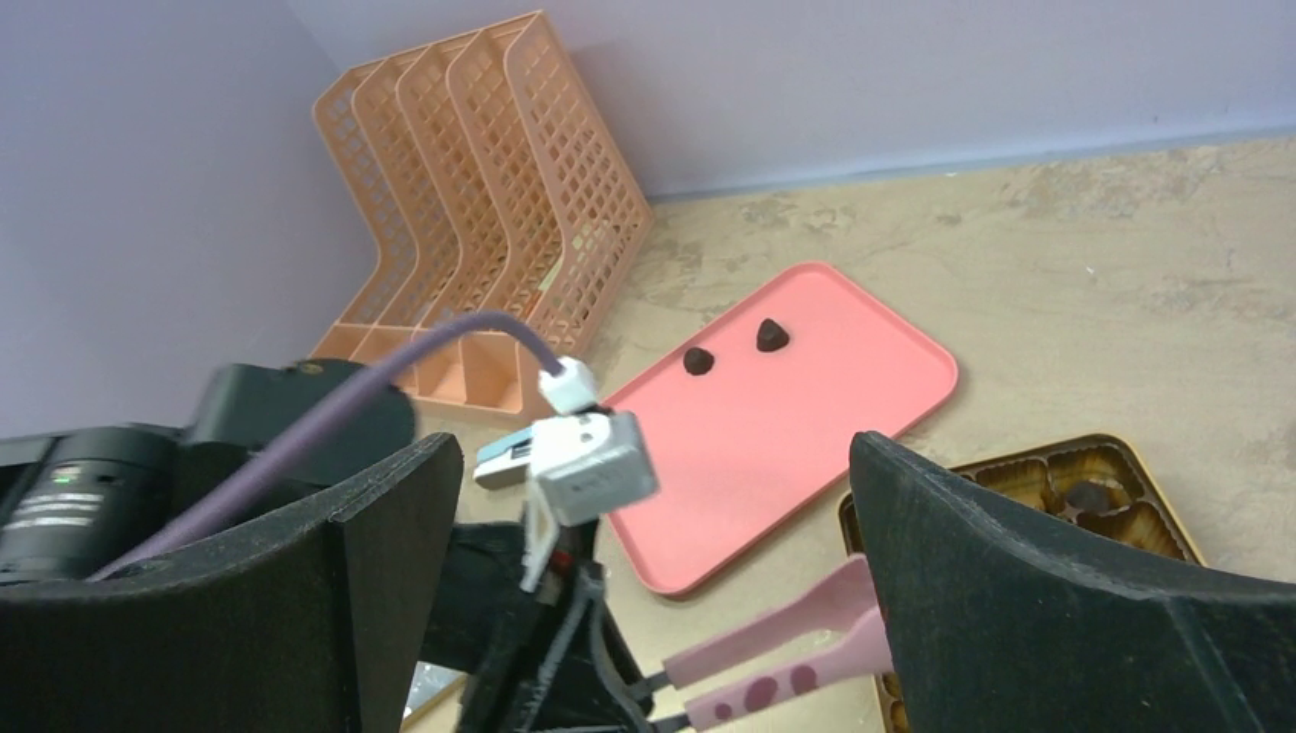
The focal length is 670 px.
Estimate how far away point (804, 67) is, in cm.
66.6
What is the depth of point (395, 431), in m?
0.225
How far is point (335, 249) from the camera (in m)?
0.901
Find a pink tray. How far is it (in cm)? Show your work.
Position in the image: (754, 423)
Opposite edges: (611, 522), (892, 312)
Apparent size = √((892 - 611)² + (522 - 312)²) = 351 px
Actual size ≈ 31.0 cm
Distance from the camera = focal length × actual size / apparent size = 670 × 31.0 / 351 = 59.2 cm
